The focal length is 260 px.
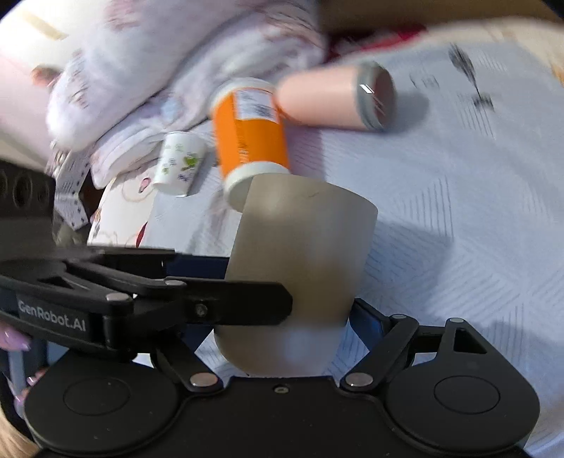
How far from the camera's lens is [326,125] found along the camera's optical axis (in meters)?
0.237

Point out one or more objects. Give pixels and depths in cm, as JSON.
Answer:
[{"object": "small white printed cup", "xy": [179, 161], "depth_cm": 32.4}, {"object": "white bedding", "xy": [158, 69], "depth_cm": 31.8}]

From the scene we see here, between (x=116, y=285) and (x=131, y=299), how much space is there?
21 mm

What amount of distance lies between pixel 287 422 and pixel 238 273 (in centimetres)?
8.1

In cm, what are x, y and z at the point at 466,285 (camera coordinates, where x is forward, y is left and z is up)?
(13.7, -11.7, -2.6)

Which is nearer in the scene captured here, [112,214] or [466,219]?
[466,219]

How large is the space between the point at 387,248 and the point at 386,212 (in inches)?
1.16

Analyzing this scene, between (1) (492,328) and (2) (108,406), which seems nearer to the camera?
(2) (108,406)

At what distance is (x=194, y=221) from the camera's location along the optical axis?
317 millimetres

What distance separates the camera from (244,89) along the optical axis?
23.7 centimetres

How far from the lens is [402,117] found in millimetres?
208

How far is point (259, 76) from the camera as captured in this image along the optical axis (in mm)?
319

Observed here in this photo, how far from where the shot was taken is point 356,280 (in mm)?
118

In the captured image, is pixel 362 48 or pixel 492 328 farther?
pixel 362 48

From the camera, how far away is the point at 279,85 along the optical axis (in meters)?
0.241

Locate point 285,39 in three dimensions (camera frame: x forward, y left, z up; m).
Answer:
(0.268, -0.003, 0.270)

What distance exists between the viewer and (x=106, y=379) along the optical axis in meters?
0.049

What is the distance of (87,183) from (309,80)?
119.4cm
